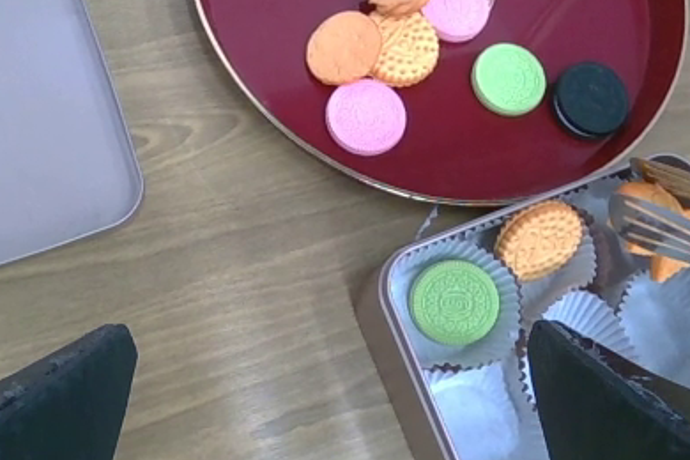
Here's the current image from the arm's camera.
Ignoring sideways offset, the green cookie at <453, 301> is ahead of the fingertips along the approach axis by 12.6 cm.
Along the tool axis, the orange cookie at <540, 237> sits beyond the tool tip by 15.1 cm.
Relative to the jaws, the side-to-side position of the orange cookie at <540, 237> is 10.7 cm to the right.
